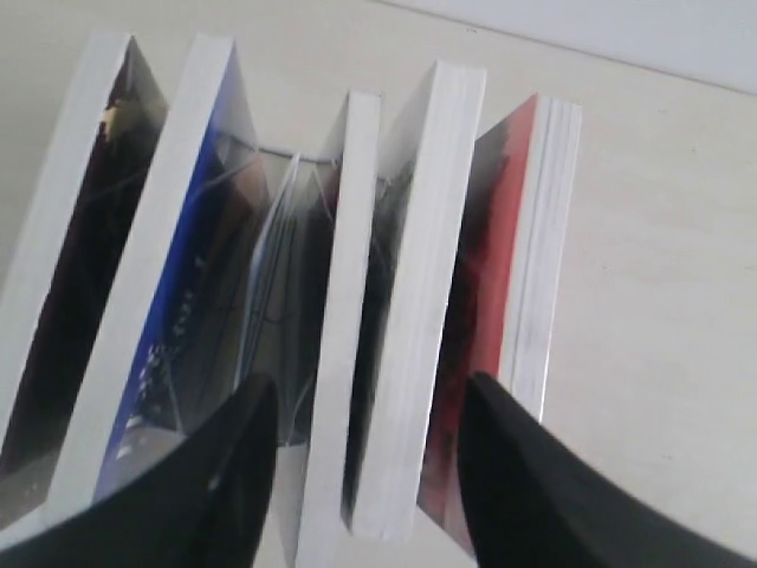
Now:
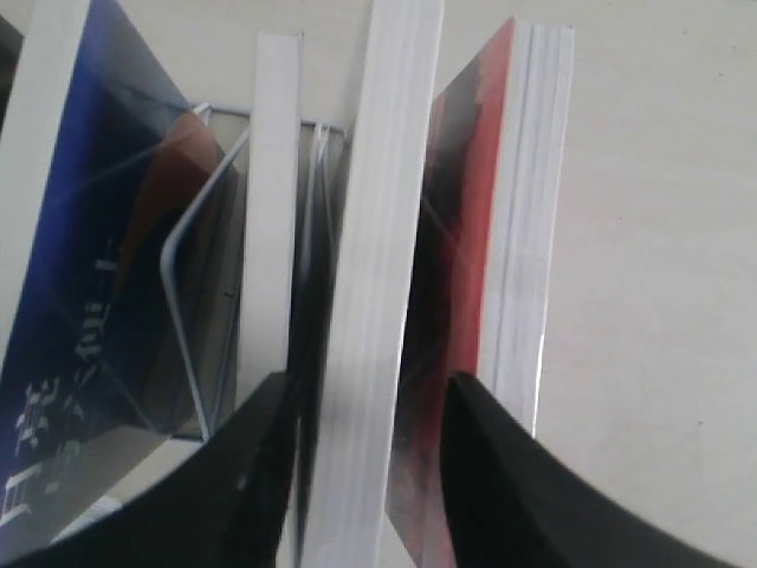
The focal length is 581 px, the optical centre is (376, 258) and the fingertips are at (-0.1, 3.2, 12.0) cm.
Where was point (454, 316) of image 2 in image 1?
[478, 332]
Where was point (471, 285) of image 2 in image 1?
[494, 305]
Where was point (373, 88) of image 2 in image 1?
[430, 143]
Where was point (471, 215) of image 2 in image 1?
[496, 244]
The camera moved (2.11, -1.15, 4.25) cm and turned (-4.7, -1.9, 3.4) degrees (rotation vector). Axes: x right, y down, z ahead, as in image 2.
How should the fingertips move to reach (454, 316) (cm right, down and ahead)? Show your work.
Same point in image 1: (478, 332)
Lens distortion: small
Corrected for the turn = (478, 332) rotated by (4.7, 1.9, -3.4) degrees = (500, 278)
Shift in x = 500 - 454 = 46 px
Pixels from centre = 500 - 376 = 124 px
Depth = (focal length × move right - pixels from centre × move ahead) / shift = (581 × 2.11 - 124 × 4.25) / 46 = (1225.91 - 527) / 46 = 698.91 / 46 = 15.2 cm
Right of the camera = (x - centre x) × depth / focal length = (454 - 376) × 15.2 / 581 = 2.0 cm
Down from the camera = (y - centre y) × depth / focal length = (316 - 258) × 15.2 / 581 = 1.5 cm
Offset = (right, down, depth) - fingertips = (2.0, 1.5, 15.2) - (-0.1, 3.2, 12.0) = (2.1, -1.7, 3.2) cm
Between the fingers? no
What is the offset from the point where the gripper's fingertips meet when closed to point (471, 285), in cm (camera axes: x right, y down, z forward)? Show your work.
Same point in image 1: (494, 305)
Lens distortion: small
Corrected for the turn = (494, 305) rotated by (4.7, 1.9, -3.4) degrees = (515, 250)
Shift in x = 515 - 471 = 44 px
Pixels from centre = 515 - 376 = 139 px
Depth = (focal length × move right - pixels from centre × move ahead) / shift = (581 × 2.11 - 139 × 4.25) / 44 = (1225.91 - 590.75) / 44 = 635.16 / 44 = 14.4 cm
Right of the camera = (x - centre x) × depth / focal length = (471 - 376) × 14.4 / 581 = 2.4 cm
Down from the camera = (y - centre y) × depth / focal length = (285 - 258) × 14.4 / 581 = 0.7 cm
Offset = (right, down, depth) - fingertips = (2.4, 0.7, 14.4) - (-0.1, 3.2, 12.0) = (2.5, -2.5, 2.4) cm
Between the fingers? no
